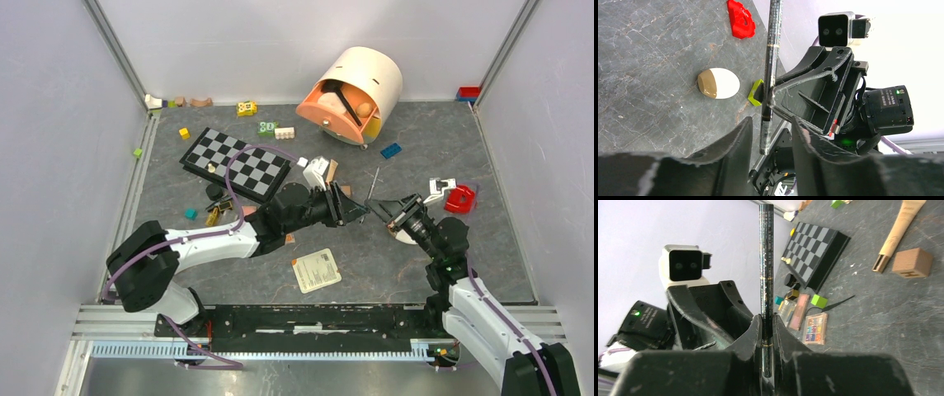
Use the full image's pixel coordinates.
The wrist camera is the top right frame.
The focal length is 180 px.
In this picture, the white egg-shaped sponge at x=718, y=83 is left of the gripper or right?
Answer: Left
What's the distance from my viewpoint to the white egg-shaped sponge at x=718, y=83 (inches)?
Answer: 13.1 inches
